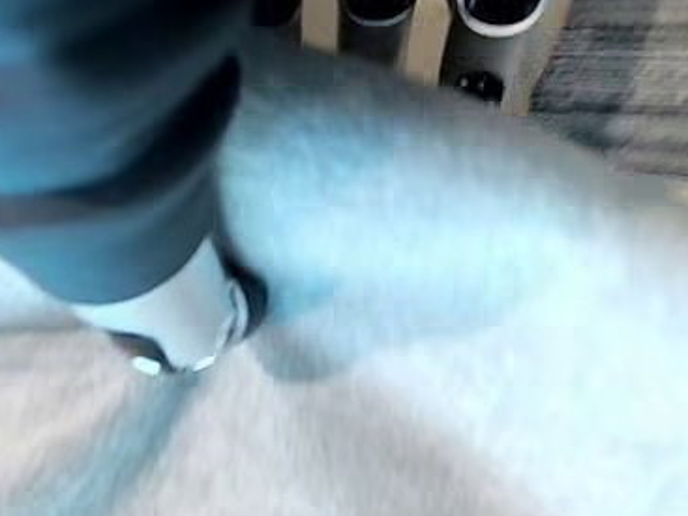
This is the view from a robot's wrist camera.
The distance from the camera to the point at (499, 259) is 95mm.
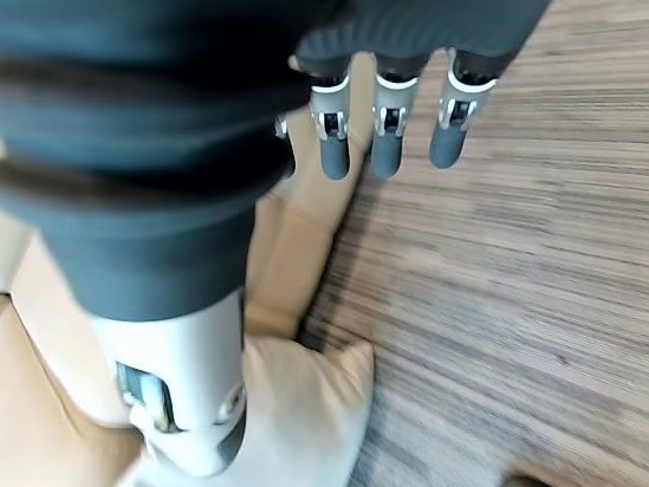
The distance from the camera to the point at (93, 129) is 44mm.
